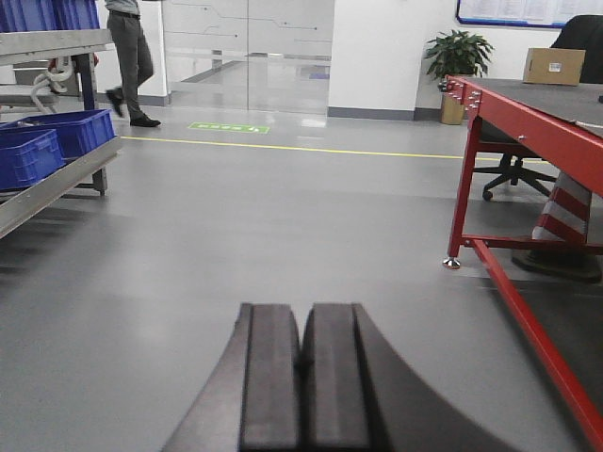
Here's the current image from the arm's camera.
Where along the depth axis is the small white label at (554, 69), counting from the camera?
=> Close to 2.088m.
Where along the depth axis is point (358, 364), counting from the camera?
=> Close to 0.096m.
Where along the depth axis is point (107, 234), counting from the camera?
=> Close to 2.244m.
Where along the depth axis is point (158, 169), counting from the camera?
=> Close to 3.201m.
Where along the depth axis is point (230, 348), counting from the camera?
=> Close to 0.101m.
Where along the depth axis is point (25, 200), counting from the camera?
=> Close to 1.705m.
